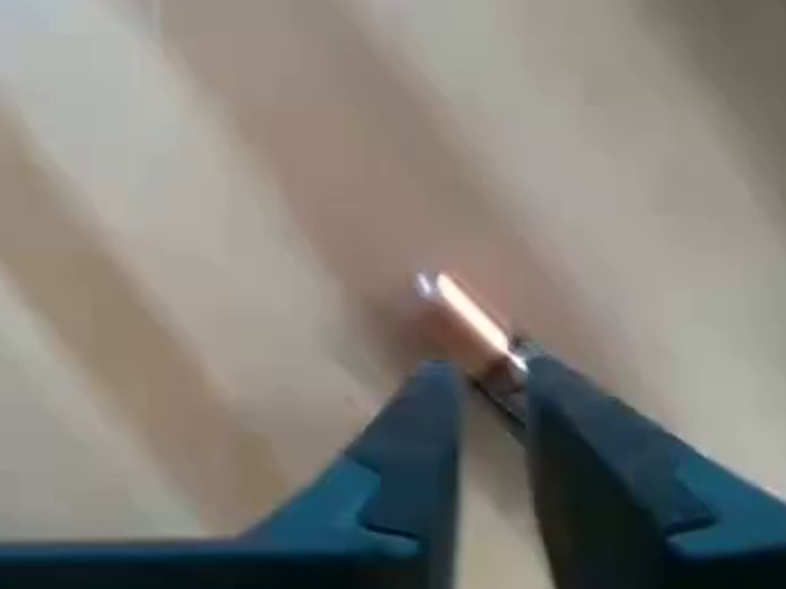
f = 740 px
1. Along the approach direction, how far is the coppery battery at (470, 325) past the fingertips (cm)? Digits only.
2.2
